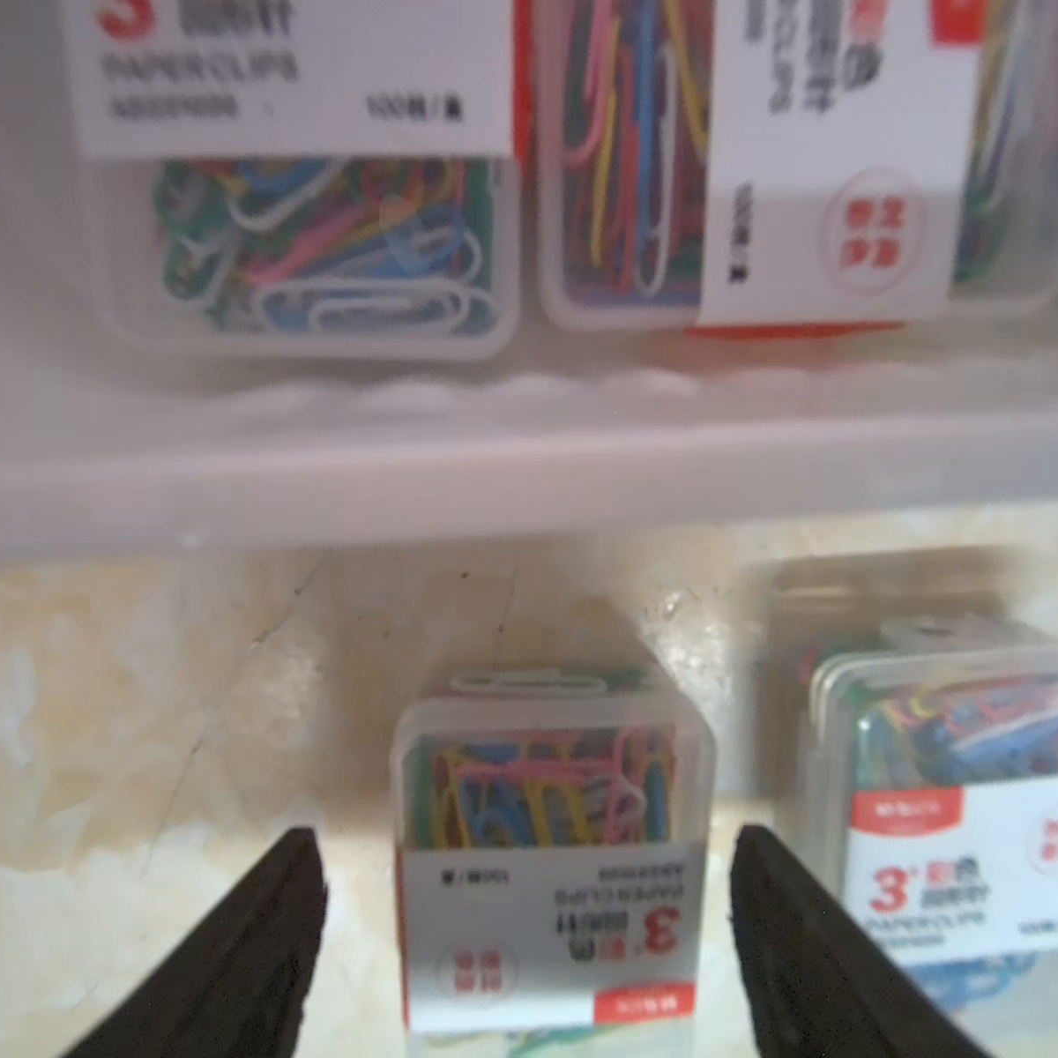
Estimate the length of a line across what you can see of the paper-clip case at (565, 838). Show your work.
Actual size ≈ 5.0 cm
Edges: (394, 838), (707, 838)
Apparent size = 707 - 394 = 313 px
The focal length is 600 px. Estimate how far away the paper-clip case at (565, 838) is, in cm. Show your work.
Depth = focal length * actual size / apparent size = 600 * 5.0 / 313 = 9.6 cm
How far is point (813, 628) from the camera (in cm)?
11.4
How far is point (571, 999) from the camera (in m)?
0.10
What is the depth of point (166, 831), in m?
0.11
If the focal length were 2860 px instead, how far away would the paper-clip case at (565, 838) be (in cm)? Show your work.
Depth = focal length * actual size / apparent size = 2860 * 5.0 / 313 = 45.7 cm
